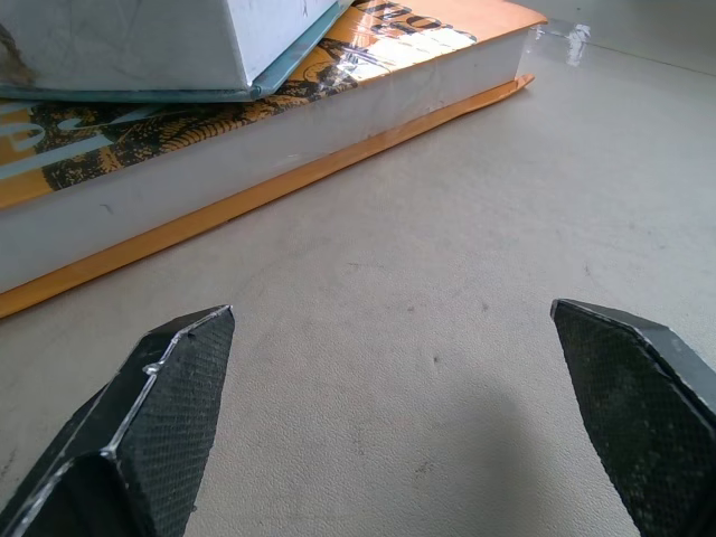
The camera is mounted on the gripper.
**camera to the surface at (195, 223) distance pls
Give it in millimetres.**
154 millimetres

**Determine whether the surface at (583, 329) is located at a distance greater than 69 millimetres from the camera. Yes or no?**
yes

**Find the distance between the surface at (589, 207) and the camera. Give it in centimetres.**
16.3 centimetres

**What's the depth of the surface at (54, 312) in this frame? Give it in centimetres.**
13.1 centimetres

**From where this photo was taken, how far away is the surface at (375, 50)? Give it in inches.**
7.2 inches

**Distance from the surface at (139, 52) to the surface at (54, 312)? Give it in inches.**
3.4 inches

